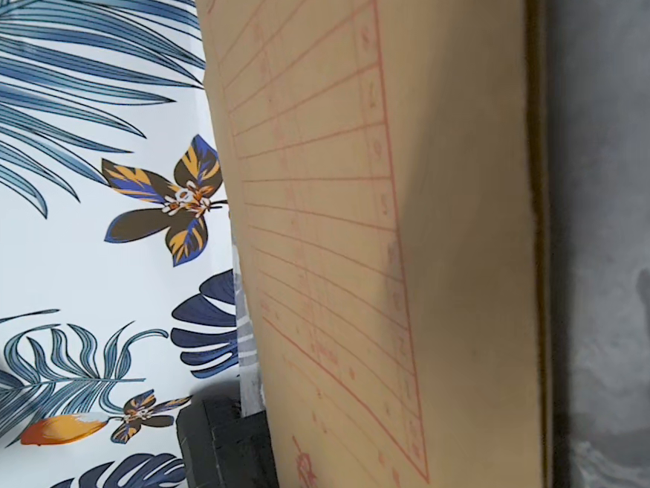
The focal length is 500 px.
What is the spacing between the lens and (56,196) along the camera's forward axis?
0.425 meters

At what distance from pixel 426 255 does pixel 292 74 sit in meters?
0.085

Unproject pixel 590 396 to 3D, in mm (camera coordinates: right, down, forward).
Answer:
(43, 23, 73)

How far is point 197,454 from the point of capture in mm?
638

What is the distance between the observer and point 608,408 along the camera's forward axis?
70mm

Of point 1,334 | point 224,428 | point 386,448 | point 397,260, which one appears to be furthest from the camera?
point 224,428

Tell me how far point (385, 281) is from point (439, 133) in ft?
0.149

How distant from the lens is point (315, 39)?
0.465ft

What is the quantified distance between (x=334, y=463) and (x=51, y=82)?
0.294m

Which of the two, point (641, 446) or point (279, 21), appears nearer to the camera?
point (641, 446)

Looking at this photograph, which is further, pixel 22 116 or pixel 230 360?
pixel 230 360

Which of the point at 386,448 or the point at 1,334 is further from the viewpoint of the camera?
the point at 1,334

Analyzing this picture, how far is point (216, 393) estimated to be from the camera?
70.4 cm

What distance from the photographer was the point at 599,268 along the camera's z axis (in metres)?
0.069

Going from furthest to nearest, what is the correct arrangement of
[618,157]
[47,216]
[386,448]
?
1. [47,216]
2. [386,448]
3. [618,157]

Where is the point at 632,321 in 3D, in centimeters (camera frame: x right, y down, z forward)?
(4.4, 1.0, 6.4)

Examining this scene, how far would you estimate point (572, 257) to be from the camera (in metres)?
0.074

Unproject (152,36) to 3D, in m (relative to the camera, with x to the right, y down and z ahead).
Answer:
(-0.107, -0.123, 0.365)

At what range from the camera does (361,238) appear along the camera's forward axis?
0.138 meters

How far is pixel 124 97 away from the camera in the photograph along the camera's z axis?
388 millimetres

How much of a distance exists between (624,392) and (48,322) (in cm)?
54.1

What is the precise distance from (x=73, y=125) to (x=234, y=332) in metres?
0.312

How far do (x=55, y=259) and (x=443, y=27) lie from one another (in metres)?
0.455
